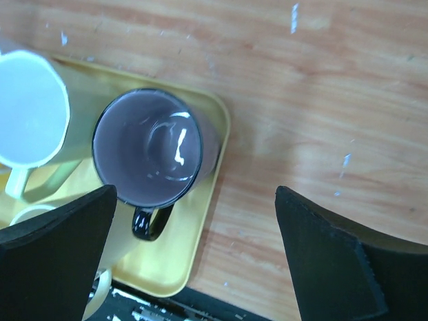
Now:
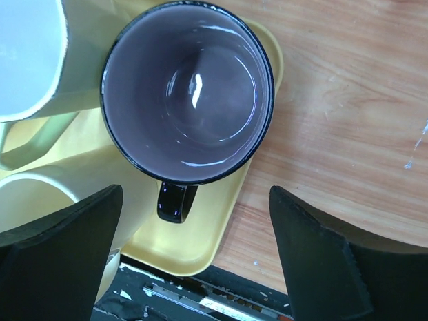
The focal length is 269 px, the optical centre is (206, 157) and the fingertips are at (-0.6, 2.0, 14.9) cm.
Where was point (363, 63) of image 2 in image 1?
[290, 116]
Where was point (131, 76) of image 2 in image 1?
[115, 135]
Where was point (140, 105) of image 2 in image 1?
[123, 154]
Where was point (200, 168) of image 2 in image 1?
[167, 194]
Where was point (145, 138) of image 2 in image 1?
[126, 176]
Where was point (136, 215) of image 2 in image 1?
[123, 239]
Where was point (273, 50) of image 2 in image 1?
[221, 111]
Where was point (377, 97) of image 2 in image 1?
[304, 141]
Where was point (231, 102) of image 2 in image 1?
[194, 149]
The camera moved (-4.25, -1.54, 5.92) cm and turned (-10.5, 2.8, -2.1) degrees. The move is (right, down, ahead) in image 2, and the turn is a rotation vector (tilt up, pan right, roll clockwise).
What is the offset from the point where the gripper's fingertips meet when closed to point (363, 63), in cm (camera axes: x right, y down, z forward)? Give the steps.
Match in image 1: (290, 116)
Lens distortion: small
Corrected for the turn = (290, 116) rotated by (10.5, -2.8, 2.1) degrees = (282, 68)
Disparity in x = 282 − 363 = -81 px
Pixels from centre = 282 − 206 = 76 px
Depth = (focal length × move right − pixels from centre × move ahead) ÷ disparity = (269 × (-4.25) − 76 × 5.92) ÷ (-81) = (-1143.25 − 449.92) ÷ (-81) = -1593.17 ÷ (-81) = 19.7 cm
Right of the camera ≈ 11.7 cm
Down from the camera ≈ -7.0 cm
Offset = (right, down, depth) − fingertips = (11.7, -7.0, 19.7) − (-0.6, 2.0, 14.9) = (12.3, -9.0, 4.8) cm
If I closed now, would that point be between the fingertips? no
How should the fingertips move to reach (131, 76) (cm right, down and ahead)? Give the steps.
Match in image 1: (115, 135)
Lens distortion: small
Corrected for the turn = (115, 135) rotated by (10.5, -2.8, 2.1) degrees = (98, 79)
Disparity in x = 98 − 131 = -33 px
Pixels from centre = 98 − 206 = -108 px
Depth = (focal length × move right − pixels from centre × move ahead) ÷ disparity = (269 × (-4.25) − (-108) × 5.92) ÷ (-33) = (-1143.25 − (-639.36)) ÷ (-33) = -503.89 ÷ (-33) = 15.3 cm
Right of the camera = (x − centre x) × depth ÷ focal length = (131 − 206) × 15.3 ÷ 269 = -4.3 cm
Down from the camera = (y − centre y) × depth ÷ focal length = (76 − 157) × 15.3 ÷ 269 = -4.6 cm
Offset = (right, down, depth) − fingertips = (-4.3, -4.6, 15.3) − (-0.6, 2.0, 14.9) = (-3.7, -6.6, 0.4) cm
If I closed now, would that point be between the fingertips? no
